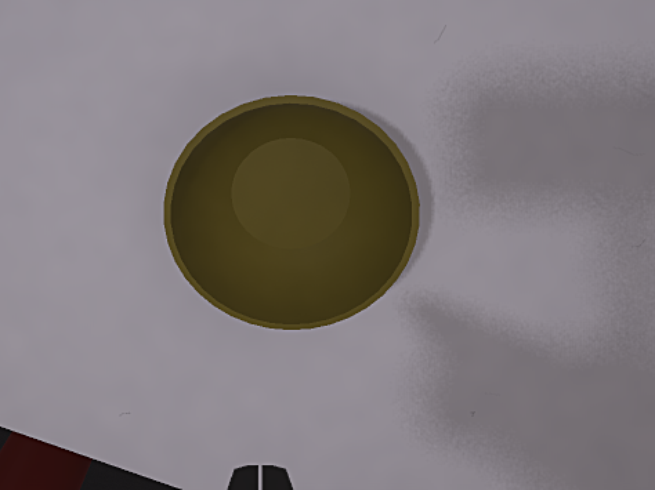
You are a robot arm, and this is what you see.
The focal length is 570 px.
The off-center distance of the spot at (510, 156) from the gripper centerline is 111 millimetres to the right.
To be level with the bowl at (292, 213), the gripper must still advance 168 millimetres.
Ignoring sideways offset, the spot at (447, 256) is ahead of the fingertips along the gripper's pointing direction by 168 millimetres.
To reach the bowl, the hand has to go right.
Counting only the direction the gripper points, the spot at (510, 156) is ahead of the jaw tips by 164 millimetres.
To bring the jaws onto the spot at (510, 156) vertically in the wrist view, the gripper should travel 20 millimetres up.
